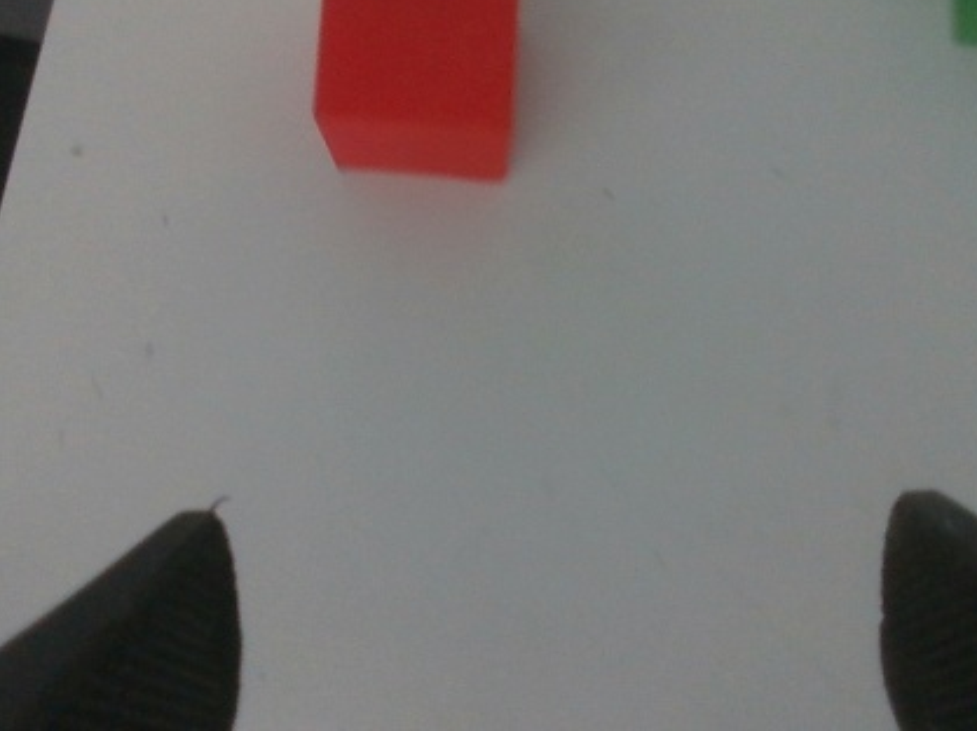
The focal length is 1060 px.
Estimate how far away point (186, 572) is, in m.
0.10
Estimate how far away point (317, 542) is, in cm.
30.4
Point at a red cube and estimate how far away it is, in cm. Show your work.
Location: (422, 48)
Edges: (320, 45), (516, 61)
Apparent size = √((516 − 320)² + (61 − 45)²) = 197 px
Actual size ≈ 5.0 cm
Depth = focal length × actual size ÷ apparent size = 1060 × 5.0 ÷ 197 = 26.9 cm
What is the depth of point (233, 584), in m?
0.12
